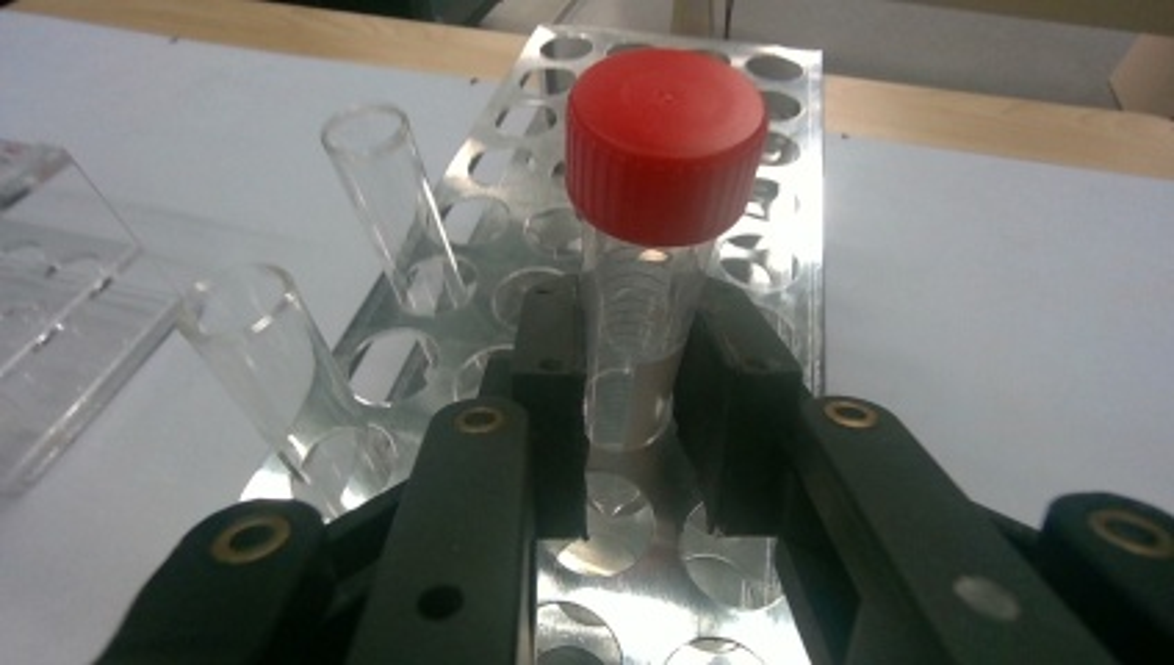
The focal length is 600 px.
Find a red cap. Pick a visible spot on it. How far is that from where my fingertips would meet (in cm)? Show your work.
Where the fingertips would meet: at (634, 367), depth ≈ 11.2 cm
Red cap: at (665, 112), depth ≈ 5.7 cm
Ahead = object depth − fingertip depth = 5.7 − 11.2 = -5.5 cm
Right of the fingertips ≈ -0.1 cm
Down from the fingertips ≈ -2.7 cm
Total distance = √(ahead² + right² + down²) = √((-5.5)² + (-0.1)² + (-2.7)²) = 6.1 cm
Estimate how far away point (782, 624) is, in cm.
8.0
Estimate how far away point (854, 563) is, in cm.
5.8
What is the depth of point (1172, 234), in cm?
25.8
